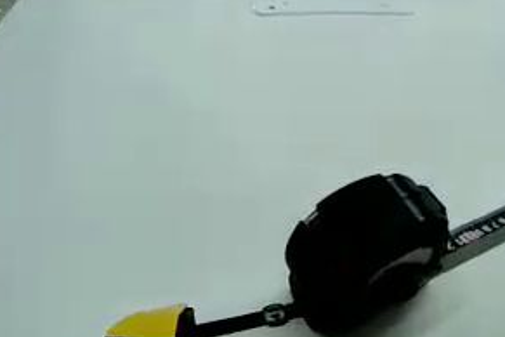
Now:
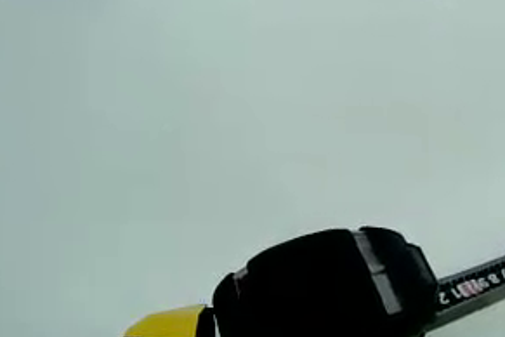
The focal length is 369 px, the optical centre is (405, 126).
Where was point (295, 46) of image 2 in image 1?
[292, 75]
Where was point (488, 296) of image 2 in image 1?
[483, 242]
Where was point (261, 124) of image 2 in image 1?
[279, 137]
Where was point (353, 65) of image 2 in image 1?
[342, 84]
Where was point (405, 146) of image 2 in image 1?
[397, 141]
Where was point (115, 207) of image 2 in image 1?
[171, 214]
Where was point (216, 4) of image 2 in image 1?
[216, 48]
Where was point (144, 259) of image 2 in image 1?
[205, 250]
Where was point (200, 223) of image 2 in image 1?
[247, 215]
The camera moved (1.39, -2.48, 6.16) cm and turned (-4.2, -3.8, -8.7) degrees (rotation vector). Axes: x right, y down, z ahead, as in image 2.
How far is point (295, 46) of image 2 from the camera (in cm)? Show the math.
Same point in image 1: (292, 75)
Lens distortion: too large to triangulate
Depth ≈ 30.4 cm
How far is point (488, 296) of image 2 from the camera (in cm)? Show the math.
Same point in image 1: (483, 242)
Lens distortion: too large to triangulate
Depth ≈ 19.9 cm
